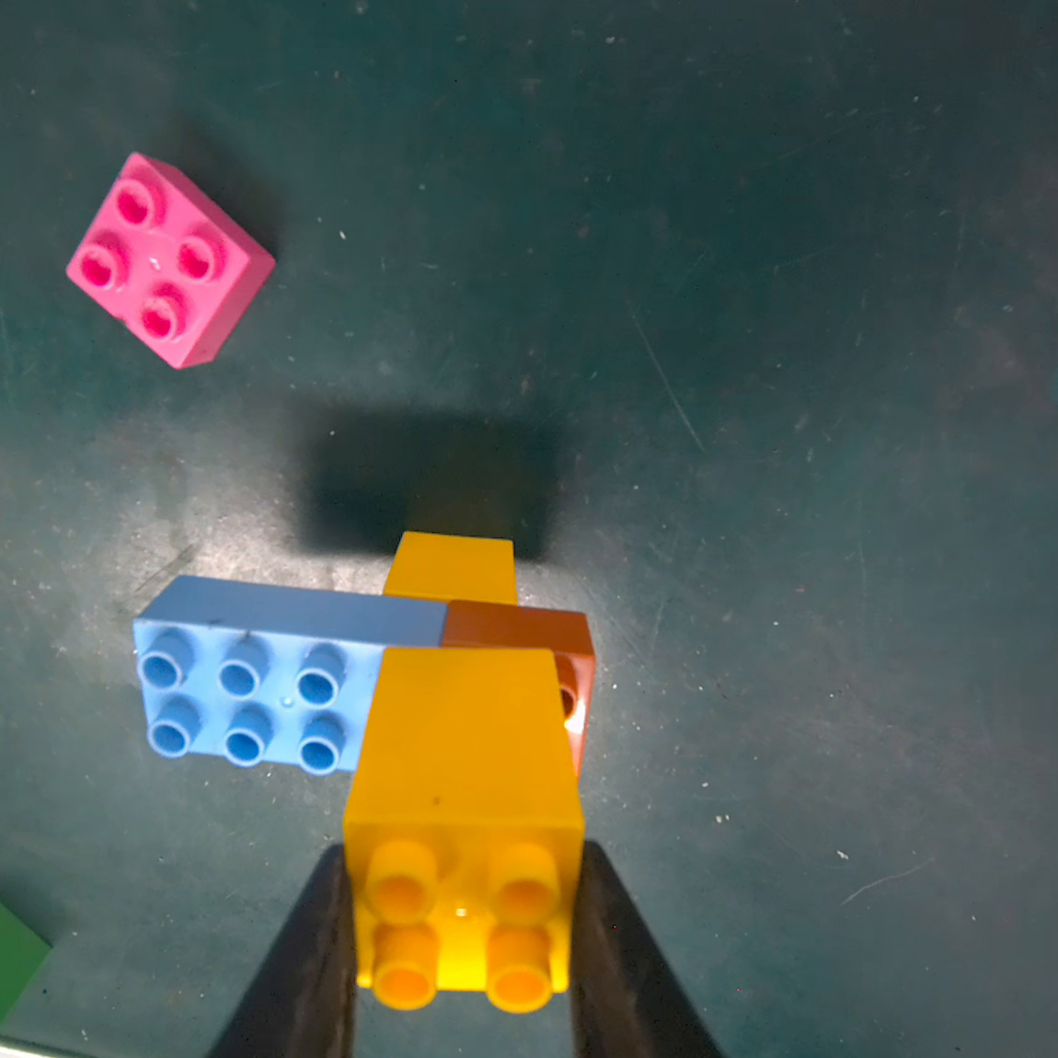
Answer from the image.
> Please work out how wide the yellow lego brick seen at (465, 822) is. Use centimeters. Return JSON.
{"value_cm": 3.2}
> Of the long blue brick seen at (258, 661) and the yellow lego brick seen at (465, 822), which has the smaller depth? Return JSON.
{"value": "yellow lego brick"}
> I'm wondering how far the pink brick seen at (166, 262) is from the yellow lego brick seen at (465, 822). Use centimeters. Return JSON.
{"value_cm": 13.2}
